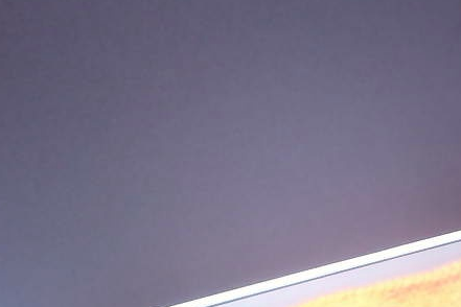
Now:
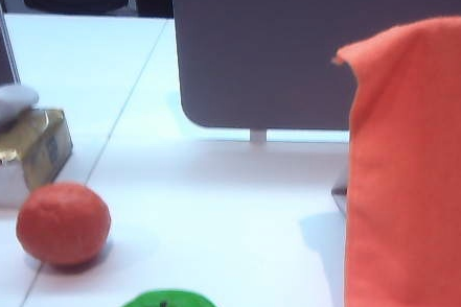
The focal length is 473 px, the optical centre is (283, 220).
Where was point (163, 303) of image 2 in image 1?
out of view
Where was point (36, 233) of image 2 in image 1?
out of view
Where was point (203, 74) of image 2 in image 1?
[13, 275]
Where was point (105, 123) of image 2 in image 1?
out of view
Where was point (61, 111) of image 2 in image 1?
out of view
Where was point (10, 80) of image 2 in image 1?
out of view
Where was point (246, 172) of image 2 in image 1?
out of view
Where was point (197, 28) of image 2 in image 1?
out of view
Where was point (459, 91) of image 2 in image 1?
out of view
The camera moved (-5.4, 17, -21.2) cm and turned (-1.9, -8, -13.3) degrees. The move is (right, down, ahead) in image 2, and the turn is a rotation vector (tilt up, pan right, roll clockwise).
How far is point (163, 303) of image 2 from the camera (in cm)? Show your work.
Same point in image 1: out of view, so can't triangulate
Estimated depth ≈ 27.5 cm
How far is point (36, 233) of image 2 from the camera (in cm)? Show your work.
Same point in image 1: out of view, so can't triangulate
Estimated depth ≈ 38.1 cm
